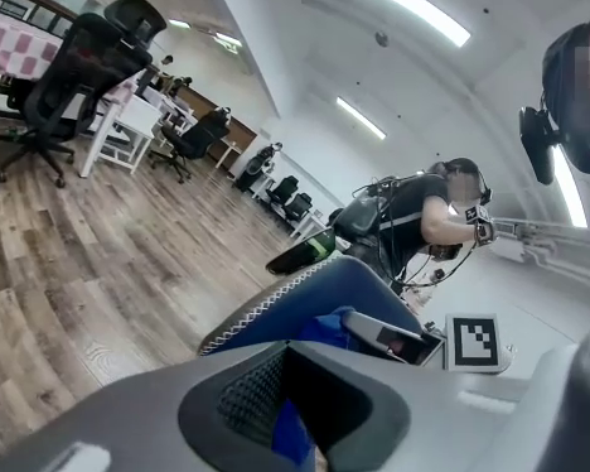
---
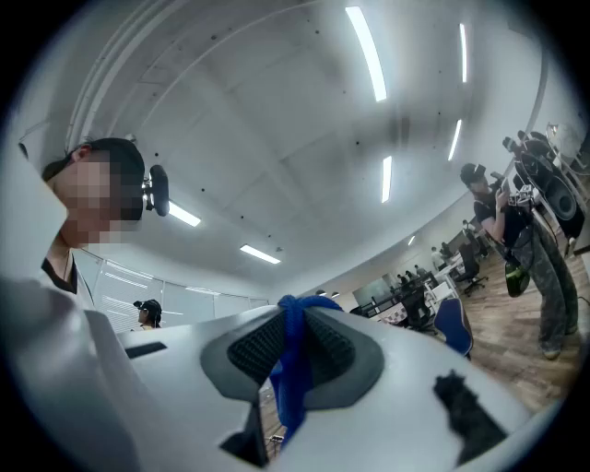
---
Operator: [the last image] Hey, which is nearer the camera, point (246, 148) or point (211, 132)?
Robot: point (211, 132)
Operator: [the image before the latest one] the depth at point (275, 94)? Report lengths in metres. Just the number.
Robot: 3.78
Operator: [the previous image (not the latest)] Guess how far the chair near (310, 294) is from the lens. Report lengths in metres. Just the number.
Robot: 0.26
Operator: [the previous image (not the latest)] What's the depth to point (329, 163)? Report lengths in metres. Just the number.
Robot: 5.04
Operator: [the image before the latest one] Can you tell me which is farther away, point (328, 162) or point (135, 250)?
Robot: point (328, 162)
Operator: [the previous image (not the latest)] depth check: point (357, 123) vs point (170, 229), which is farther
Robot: point (357, 123)
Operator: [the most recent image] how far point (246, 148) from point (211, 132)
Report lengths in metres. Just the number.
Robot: 0.66
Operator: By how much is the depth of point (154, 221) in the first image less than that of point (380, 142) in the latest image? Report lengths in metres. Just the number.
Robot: 1.24
